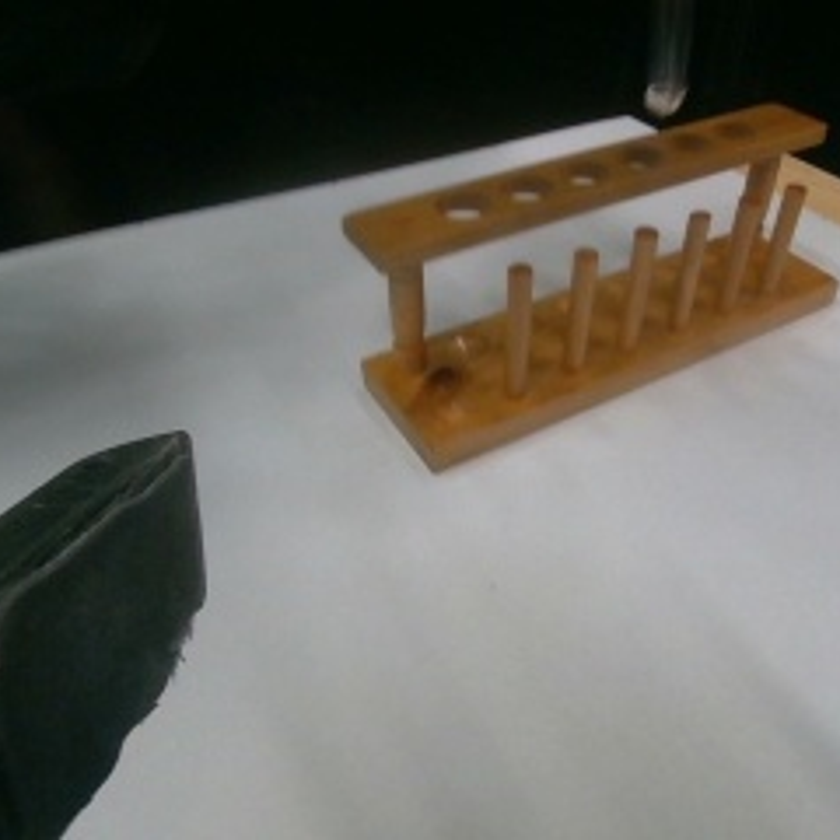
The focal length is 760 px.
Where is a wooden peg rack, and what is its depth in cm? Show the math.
Location: (474, 383)
Edge pixels: (568, 154), (630, 388)
Apparent size = √((630 - 568)² + (388 - 154)²) = 242 px
Physical size ≈ 10.5 cm
Distance = focal length × physical size / apparent size = 760 × 10.5 / 242 = 33.0 cm
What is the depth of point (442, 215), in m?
0.291
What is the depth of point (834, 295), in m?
0.396
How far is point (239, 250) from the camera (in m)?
0.446
